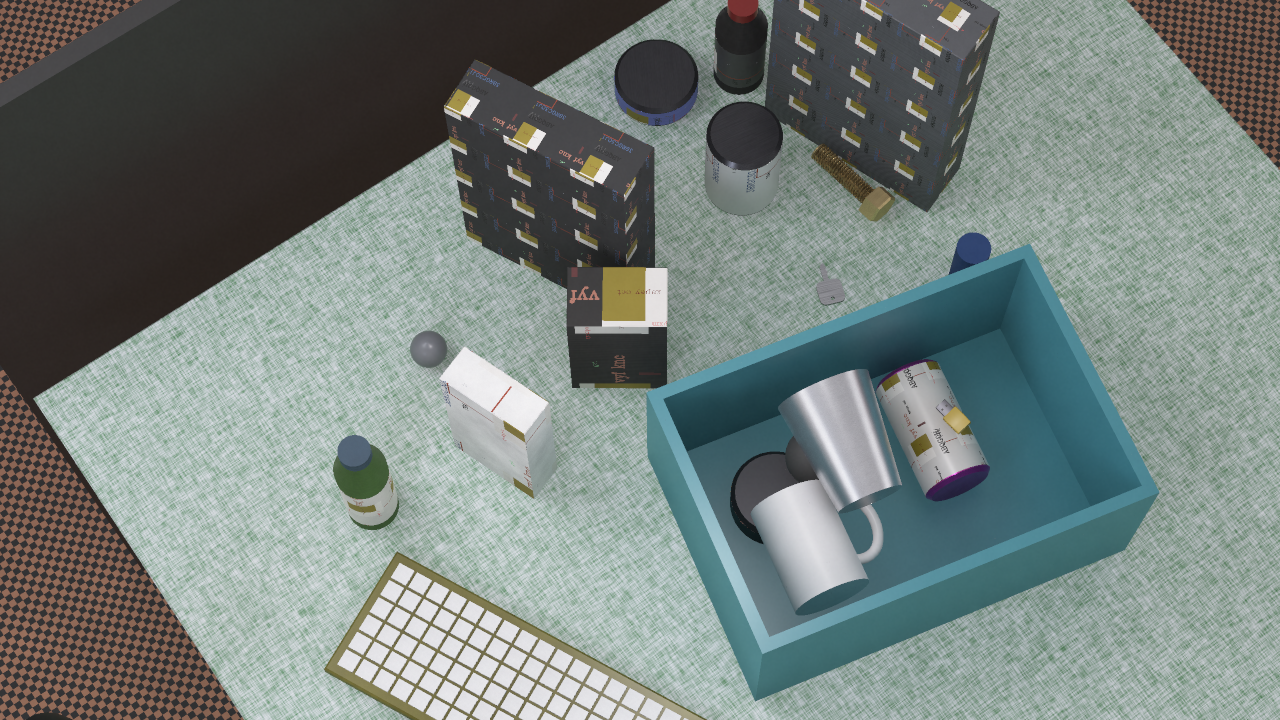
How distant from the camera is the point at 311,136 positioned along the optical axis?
2.484 meters

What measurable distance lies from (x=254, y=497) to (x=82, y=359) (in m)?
0.384

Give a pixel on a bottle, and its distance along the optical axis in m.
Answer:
[365, 483], 2.168 m

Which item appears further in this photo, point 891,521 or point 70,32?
point 70,32

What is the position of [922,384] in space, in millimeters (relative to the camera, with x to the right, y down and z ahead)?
(265, 23, 2254)

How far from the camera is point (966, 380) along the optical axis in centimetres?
232.6

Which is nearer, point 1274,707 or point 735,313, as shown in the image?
point 1274,707

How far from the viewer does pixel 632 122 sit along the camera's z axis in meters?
2.436

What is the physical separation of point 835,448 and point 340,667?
0.501 meters

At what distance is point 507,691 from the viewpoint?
7.232ft

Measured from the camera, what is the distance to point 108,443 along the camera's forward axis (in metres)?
2.312

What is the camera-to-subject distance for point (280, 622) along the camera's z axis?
2245mm

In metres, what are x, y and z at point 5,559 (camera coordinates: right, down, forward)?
(-0.835, 0.262, 3.157)

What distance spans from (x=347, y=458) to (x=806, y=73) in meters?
0.582

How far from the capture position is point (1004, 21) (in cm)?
247.6

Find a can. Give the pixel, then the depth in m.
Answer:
(927, 431), 2.239 m

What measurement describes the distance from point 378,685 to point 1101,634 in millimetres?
672

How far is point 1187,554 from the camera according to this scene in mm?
2262

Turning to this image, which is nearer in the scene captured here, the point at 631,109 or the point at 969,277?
the point at 969,277
